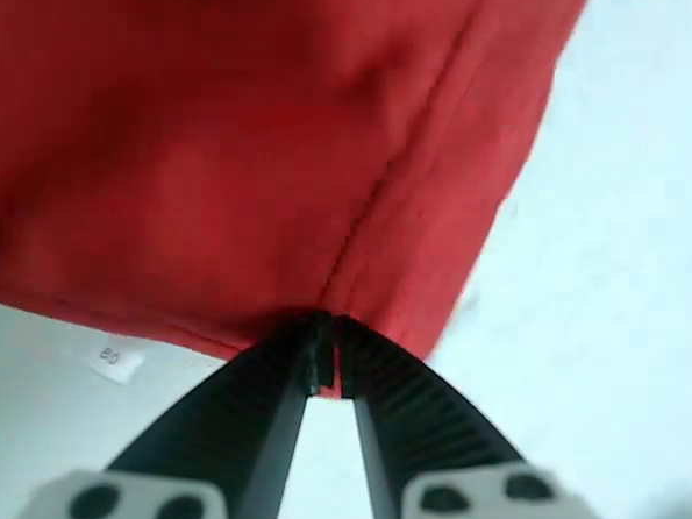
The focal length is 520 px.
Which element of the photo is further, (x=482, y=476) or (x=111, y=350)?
(x=111, y=350)

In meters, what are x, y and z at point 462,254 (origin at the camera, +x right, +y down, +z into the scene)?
(0.032, -0.001, 0.145)

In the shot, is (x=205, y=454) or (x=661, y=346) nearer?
(x=205, y=454)

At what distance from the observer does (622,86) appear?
140mm

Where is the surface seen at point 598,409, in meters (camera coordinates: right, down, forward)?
(0.078, 0.046, 0.161)

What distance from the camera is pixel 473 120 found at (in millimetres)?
134

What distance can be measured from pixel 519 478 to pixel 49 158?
126 mm

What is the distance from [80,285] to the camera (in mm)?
138

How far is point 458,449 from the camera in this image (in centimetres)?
8.6

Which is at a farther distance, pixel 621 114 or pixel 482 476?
pixel 621 114

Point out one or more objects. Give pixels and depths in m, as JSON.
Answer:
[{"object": "small white tag", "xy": [115, 357], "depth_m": 0.149}]

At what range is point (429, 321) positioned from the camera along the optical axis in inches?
5.86

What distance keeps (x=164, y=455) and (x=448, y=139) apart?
9.6 cm

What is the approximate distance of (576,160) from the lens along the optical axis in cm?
14.4

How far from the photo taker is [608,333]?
0.510 ft

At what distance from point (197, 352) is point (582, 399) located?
0.116m

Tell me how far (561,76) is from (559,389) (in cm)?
9.1

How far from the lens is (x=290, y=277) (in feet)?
0.463
